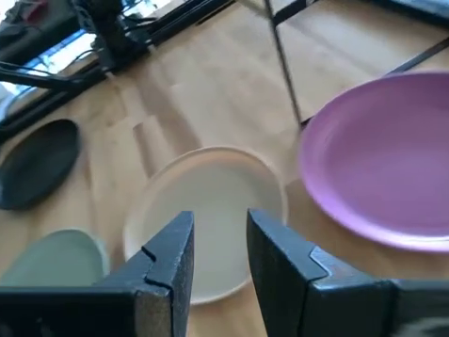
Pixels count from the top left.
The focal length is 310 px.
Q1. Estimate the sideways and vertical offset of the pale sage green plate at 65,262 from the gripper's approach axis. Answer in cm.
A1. Left by 17.4 cm, then down by 19.4 cm.

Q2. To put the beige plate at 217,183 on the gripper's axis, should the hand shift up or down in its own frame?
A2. Down.

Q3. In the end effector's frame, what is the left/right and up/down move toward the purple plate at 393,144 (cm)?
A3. Right by 19.0 cm, then down by 2.6 cm.

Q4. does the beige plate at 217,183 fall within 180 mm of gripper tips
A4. No.

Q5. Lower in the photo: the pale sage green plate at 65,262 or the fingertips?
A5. The pale sage green plate at 65,262.

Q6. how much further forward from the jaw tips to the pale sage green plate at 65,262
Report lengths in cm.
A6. 23.1 cm.

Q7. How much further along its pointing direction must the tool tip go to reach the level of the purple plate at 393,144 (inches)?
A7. 7.7 in.

